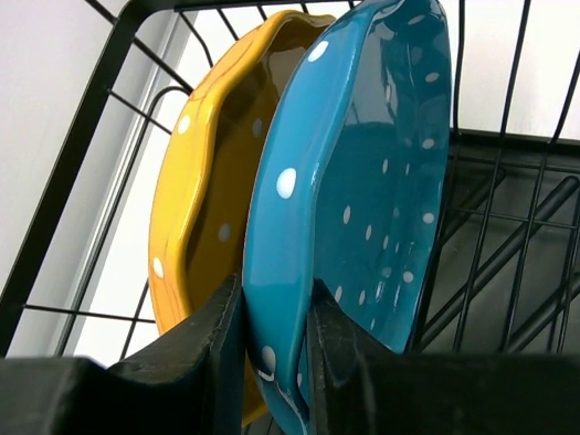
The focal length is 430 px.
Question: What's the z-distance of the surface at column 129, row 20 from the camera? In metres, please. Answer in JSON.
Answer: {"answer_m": 0.261}

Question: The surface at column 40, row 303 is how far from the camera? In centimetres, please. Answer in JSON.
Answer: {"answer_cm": 46.7}

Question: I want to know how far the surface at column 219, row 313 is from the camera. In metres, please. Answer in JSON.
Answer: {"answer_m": 0.108}

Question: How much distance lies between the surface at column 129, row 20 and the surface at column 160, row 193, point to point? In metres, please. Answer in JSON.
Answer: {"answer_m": 0.170}

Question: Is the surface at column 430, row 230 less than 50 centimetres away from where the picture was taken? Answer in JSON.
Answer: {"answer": true}

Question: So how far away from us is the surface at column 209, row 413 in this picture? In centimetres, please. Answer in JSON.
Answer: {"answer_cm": 7.9}

